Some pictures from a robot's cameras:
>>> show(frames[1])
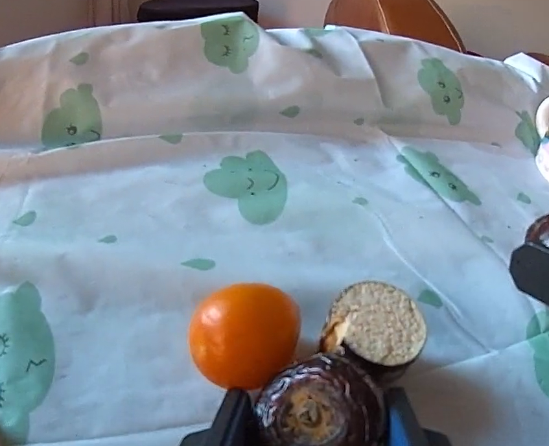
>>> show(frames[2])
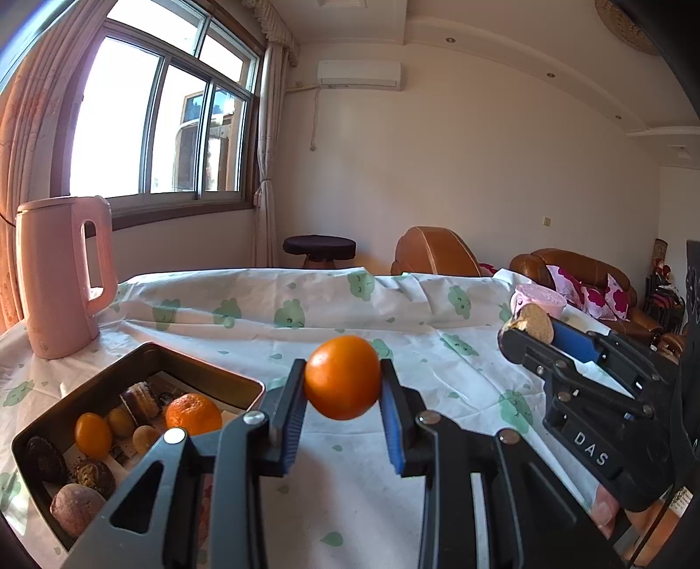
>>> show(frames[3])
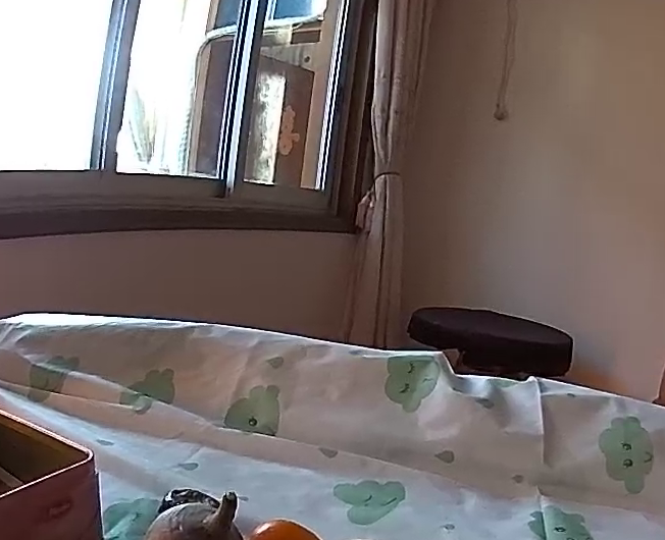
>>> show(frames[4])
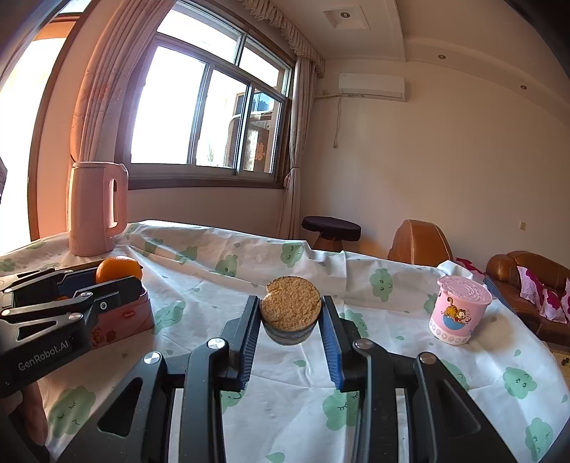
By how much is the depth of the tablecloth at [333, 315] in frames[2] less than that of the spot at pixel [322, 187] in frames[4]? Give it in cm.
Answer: 212.6
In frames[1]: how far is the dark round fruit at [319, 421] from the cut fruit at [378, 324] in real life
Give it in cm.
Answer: 3.7
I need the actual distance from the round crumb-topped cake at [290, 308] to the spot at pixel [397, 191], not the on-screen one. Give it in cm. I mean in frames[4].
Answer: 240.2
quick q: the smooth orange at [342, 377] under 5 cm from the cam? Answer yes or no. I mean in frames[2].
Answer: No.
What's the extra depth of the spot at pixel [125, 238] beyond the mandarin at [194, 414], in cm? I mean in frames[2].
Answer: 77.3
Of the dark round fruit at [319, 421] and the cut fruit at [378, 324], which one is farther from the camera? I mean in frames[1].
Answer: cut fruit
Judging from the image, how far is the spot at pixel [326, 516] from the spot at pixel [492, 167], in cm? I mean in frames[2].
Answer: 279.7
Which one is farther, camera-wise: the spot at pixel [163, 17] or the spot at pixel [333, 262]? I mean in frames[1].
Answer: spot at pixel [163, 17]
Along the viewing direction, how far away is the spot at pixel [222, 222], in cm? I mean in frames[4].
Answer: 174.8
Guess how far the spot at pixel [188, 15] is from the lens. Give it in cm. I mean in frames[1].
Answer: 167.2
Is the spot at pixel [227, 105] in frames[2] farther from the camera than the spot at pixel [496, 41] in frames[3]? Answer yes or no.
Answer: No.
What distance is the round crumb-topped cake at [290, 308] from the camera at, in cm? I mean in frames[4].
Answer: 10.8
